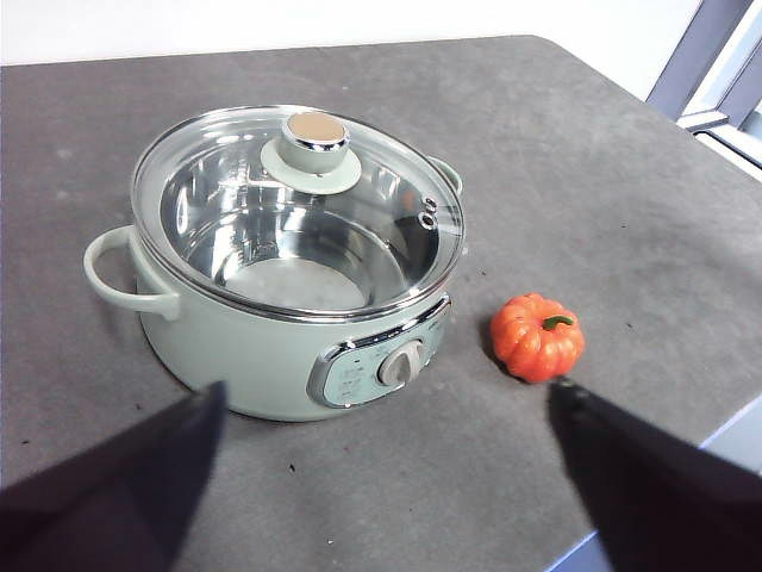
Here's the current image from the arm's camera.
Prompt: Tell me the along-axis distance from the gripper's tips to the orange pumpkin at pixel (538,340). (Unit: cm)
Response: 31.4cm

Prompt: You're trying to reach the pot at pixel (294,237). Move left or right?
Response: left

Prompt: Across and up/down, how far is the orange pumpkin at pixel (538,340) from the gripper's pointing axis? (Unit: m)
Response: 0.131m right and 0.139m down

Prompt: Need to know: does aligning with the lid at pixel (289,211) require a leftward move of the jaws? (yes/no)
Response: yes

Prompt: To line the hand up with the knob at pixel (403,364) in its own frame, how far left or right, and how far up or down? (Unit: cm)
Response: 0.9cm right and 11.2cm down

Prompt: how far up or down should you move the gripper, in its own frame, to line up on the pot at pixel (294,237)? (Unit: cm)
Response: 6.6cm down

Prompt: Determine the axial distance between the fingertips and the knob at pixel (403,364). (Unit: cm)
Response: 22.2cm

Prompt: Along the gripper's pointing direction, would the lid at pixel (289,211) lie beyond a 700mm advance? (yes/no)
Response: no

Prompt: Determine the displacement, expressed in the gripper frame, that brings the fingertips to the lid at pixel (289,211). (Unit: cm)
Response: 9.2cm left, 3.8cm down and 37.8cm forward

